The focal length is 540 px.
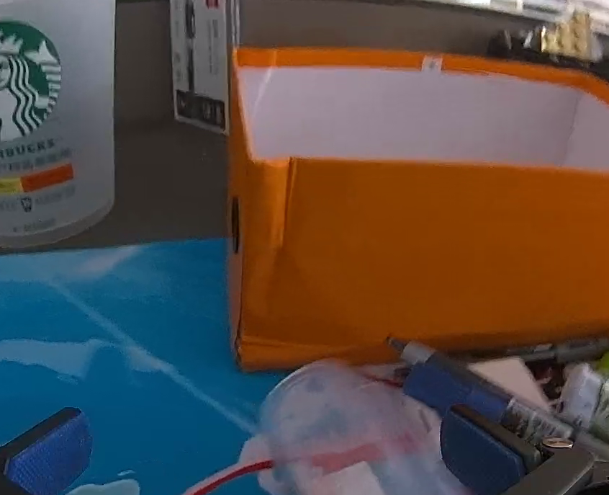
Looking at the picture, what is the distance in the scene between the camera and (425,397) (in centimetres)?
19.1

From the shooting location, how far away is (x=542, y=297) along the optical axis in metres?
0.231

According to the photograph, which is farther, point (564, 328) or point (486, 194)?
point (564, 328)

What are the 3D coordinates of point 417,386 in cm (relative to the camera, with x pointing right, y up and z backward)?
(4.3, -5.1, -19.3)

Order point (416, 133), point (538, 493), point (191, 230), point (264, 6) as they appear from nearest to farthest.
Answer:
point (538, 493) → point (191, 230) → point (416, 133) → point (264, 6)

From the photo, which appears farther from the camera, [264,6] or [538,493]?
[264,6]

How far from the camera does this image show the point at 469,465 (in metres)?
0.112

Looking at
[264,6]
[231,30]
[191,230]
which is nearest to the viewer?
[191,230]

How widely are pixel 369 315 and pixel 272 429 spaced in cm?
6.2

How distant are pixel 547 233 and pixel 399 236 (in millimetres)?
67

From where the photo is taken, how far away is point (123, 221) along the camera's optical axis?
1.143 feet

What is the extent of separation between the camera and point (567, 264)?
223 mm

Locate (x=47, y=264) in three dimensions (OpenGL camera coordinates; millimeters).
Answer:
(-155, -9, -300)

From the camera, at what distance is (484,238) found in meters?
0.209

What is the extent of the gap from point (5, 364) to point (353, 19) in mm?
441

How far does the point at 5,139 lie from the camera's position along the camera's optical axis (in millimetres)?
273

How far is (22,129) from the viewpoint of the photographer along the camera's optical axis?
27.3 cm

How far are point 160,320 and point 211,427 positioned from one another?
0.243 feet

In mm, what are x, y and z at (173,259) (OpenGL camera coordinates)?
(-77, -6, -311)

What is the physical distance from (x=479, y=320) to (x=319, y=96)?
20.4cm

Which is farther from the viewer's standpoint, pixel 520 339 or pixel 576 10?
pixel 576 10

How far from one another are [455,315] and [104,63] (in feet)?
0.822

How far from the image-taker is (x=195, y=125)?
0.505m
